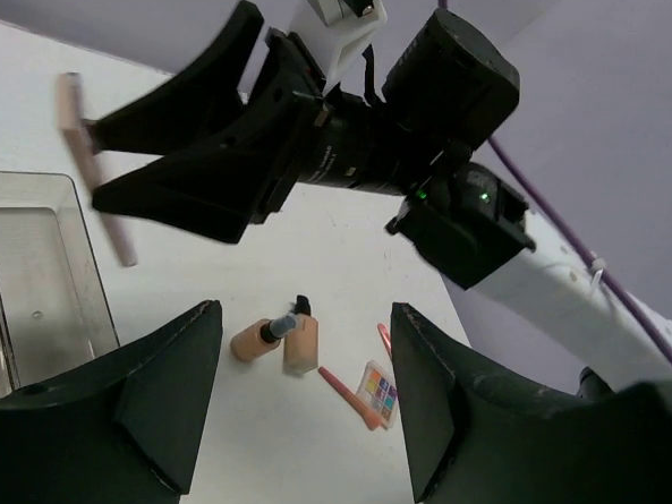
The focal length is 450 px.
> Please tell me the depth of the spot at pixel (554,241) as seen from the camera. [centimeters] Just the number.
32.0
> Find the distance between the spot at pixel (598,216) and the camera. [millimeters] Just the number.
787
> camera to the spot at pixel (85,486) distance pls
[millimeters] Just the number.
65
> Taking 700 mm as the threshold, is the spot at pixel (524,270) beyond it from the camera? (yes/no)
No.
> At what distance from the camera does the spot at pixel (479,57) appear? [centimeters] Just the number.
23.8
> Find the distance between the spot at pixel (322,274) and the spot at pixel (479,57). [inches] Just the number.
18.6
